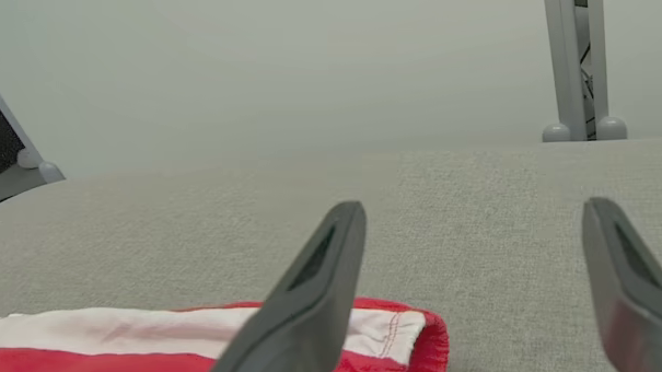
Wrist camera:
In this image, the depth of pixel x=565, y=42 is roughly 62.8cm.
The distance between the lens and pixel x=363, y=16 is 72.1cm.
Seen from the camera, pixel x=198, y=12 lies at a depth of 83.0cm.
